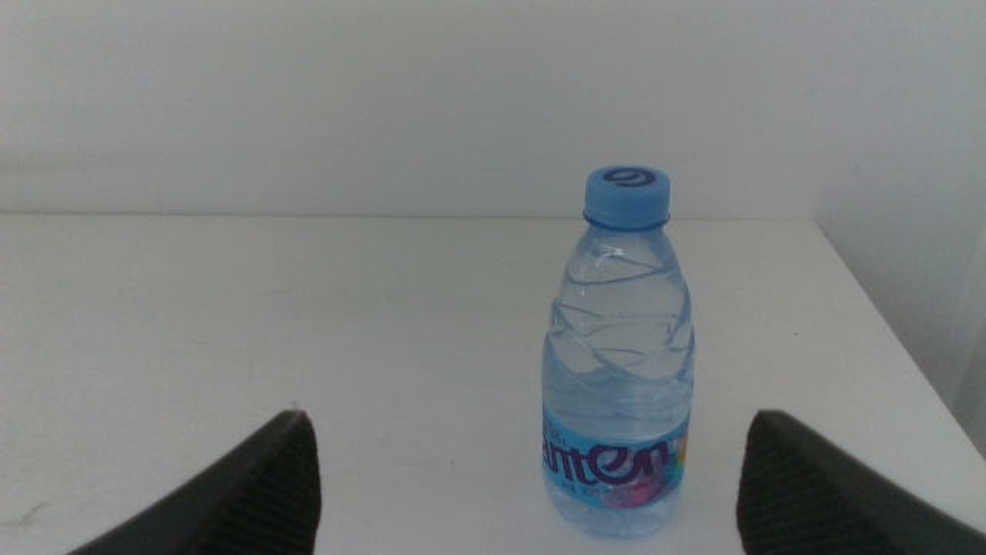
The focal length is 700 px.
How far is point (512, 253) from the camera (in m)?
0.579
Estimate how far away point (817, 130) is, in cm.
57.8
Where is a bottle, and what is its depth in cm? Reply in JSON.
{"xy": [618, 361], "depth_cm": 26.5}
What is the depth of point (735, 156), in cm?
59.7
